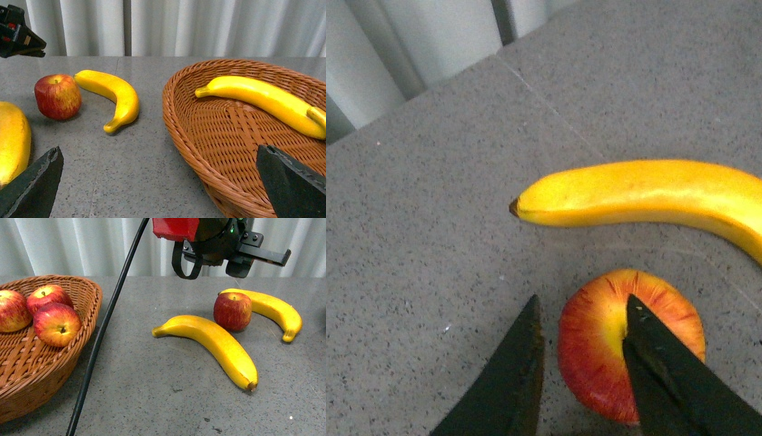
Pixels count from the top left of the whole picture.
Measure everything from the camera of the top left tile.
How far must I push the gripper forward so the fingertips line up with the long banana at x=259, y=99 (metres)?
Depth-wise, along the approach, the long banana at x=259, y=99 lies in front of the fingers by 0.251 metres.
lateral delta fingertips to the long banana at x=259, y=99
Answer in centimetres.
The side-to-side move that centers the gripper on the long banana at x=259, y=99 is 19.1 centimetres right.
